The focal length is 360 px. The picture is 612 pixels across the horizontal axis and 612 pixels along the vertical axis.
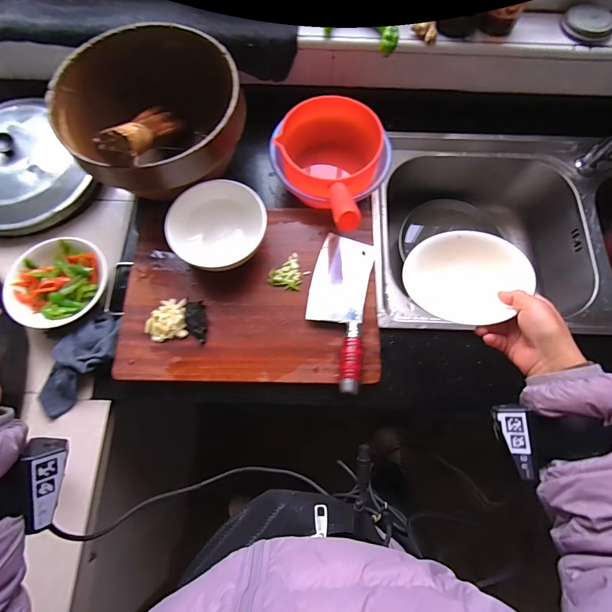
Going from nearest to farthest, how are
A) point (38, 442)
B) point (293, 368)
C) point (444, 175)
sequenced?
point (38, 442)
point (293, 368)
point (444, 175)

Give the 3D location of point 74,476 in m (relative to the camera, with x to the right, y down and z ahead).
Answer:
(-0.329, 0.242, 0.506)

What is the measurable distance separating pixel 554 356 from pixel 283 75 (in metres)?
0.62

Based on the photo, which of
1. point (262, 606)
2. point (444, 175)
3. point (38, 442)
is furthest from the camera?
point (444, 175)

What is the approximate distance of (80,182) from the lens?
0.62m

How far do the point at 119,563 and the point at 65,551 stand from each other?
194 millimetres

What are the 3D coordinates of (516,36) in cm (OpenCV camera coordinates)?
(35.7, -45.7, 60.3)

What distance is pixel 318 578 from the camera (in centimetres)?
22.3

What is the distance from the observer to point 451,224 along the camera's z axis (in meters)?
0.83

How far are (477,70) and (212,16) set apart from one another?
466 millimetres

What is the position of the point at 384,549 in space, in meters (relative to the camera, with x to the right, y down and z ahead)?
(0.056, 0.176, 0.257)

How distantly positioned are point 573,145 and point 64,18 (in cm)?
97.2

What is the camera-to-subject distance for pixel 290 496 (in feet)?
1.35

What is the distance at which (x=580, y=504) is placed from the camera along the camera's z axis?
299mm

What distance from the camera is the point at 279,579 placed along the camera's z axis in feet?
0.74

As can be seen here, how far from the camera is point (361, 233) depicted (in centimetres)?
61.7

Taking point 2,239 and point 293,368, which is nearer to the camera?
point 293,368

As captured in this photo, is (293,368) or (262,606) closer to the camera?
(262,606)

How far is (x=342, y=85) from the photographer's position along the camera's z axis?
66.2 cm

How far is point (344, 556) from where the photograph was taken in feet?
0.79

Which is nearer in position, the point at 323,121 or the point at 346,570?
the point at 346,570

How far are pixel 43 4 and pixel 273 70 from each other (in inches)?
15.83

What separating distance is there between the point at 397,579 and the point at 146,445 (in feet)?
2.07
